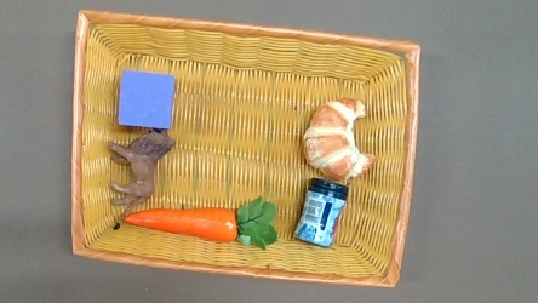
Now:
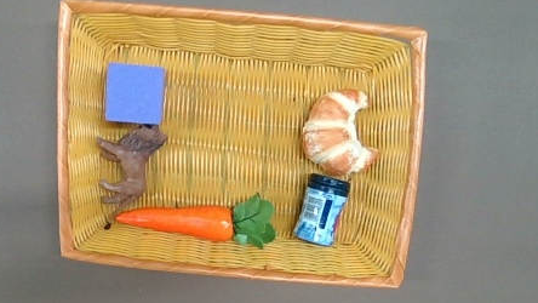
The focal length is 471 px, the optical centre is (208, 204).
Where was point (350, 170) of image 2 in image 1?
[349, 175]
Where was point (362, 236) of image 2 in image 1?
[360, 239]
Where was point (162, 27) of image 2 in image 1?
[173, 38]
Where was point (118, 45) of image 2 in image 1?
[130, 54]
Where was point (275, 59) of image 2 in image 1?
[278, 70]
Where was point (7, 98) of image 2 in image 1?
[23, 103]
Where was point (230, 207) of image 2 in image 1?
[234, 210]
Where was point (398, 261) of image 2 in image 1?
[394, 261]
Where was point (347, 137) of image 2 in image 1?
[345, 144]
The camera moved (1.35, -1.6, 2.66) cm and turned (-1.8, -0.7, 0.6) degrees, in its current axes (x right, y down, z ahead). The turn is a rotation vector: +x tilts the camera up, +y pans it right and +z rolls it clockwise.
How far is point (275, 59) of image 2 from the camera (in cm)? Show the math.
Same point in image 1: (278, 70)
Lens distortion: small
Without the rotation = (278, 70) rotated by (1.8, 0.7, -0.6) degrees = (283, 53)
Disparity in x = 283 - 275 = 8 px, too small to triangulate
Estimated depth ≈ 55.1 cm
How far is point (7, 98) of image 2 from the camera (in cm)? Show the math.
Same point in image 1: (23, 103)
Lens distortion: small
Without the rotation = (23, 103) rotated by (1.8, 0.7, -0.6) degrees = (27, 90)
Disparity in x = 27 - 7 = 20 px
Pixels from centre = 27 - 208 = -181 px
Depth = (focal length · move right - pixels from centre · move ahead) / disparity = (471 · 1.35 - (-181) · 2.66) / 20 = (635.85 - (-481.46)) / 20 = 1117.31 / 20 = 55.9 cm
